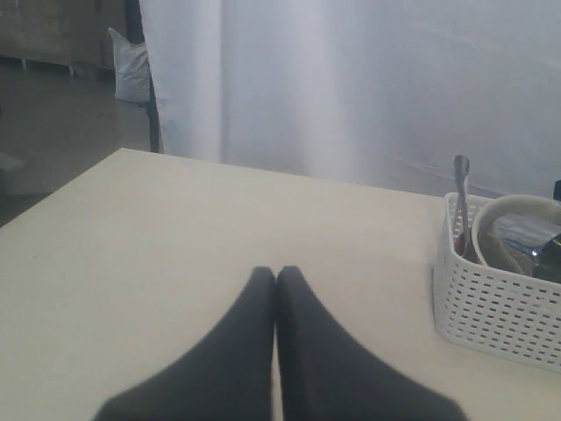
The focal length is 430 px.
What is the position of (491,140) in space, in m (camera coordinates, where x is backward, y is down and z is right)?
(-0.949, -0.110, 0.463)

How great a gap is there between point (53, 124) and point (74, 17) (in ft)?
3.13

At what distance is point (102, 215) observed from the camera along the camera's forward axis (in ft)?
1.79

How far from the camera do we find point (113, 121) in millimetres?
2785

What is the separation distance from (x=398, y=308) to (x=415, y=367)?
7.6 centimetres

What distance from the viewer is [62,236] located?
49.8 centimetres

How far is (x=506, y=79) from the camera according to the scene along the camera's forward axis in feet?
2.92

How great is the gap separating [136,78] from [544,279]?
112.76 inches

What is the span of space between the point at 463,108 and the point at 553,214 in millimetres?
542

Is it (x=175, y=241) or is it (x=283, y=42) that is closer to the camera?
(x=175, y=241)

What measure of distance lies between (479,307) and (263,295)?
1.154 feet

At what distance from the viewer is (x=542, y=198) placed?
43.4 cm

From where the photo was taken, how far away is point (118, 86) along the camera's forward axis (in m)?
2.92

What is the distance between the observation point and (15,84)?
3.22 meters

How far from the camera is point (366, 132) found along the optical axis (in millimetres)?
944

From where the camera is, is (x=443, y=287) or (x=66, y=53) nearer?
(x=443, y=287)

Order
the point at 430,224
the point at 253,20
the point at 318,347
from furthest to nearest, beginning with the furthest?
the point at 253,20, the point at 430,224, the point at 318,347

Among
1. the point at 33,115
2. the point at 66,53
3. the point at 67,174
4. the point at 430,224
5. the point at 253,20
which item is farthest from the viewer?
the point at 66,53

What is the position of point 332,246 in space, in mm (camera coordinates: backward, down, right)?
(-545, 69, 68)

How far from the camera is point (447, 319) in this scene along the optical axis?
0.41 metres

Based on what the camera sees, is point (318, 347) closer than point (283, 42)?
Yes

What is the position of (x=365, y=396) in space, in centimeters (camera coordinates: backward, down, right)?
(-5.8, 2.7, 1.2)

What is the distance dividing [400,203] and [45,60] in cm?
339.2
